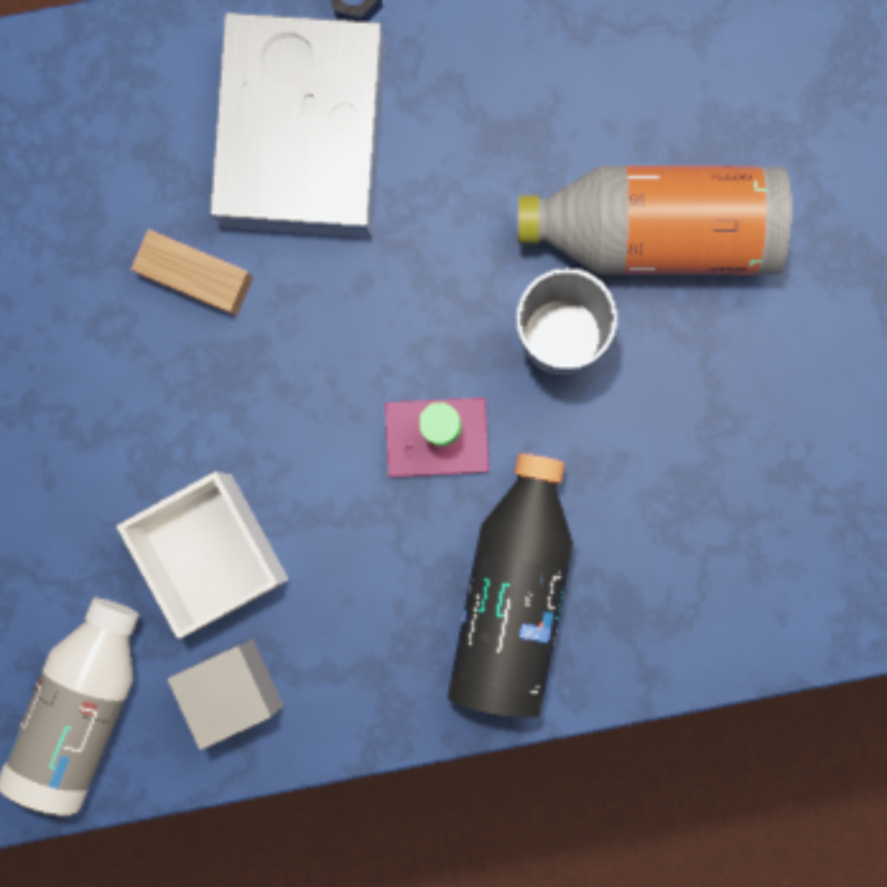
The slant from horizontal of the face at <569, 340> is 0°.
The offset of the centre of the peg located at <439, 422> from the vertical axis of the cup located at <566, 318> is 0.097 metres.
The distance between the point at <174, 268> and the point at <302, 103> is 0.133 metres.
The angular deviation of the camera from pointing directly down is 4°.
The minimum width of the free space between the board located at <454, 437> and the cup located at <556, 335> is 0.039 metres.
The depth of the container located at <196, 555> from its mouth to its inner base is 0.043 metres.
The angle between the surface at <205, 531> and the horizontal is 0°.
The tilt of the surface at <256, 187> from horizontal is 0°.
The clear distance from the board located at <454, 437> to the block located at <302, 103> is 0.110 metres.
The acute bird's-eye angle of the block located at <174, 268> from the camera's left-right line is 23°.
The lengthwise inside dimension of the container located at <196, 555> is 0.073 metres.
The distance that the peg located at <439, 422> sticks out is 0.046 metres.
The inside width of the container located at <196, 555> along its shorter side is 0.064 metres.
